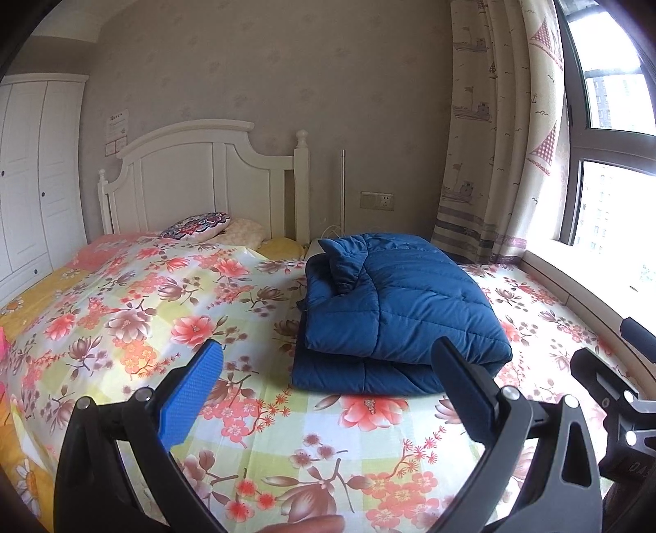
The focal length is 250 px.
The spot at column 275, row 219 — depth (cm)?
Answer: 124.2 cm from the camera.
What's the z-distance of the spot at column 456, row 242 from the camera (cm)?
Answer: About 93.8 cm.
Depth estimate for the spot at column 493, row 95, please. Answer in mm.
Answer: The depth is 643 mm.
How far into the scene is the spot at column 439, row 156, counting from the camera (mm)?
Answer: The camera is 1113 mm from the spot at column 439, row 156.
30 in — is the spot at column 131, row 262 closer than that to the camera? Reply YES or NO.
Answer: YES
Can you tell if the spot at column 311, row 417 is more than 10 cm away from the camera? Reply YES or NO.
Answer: YES
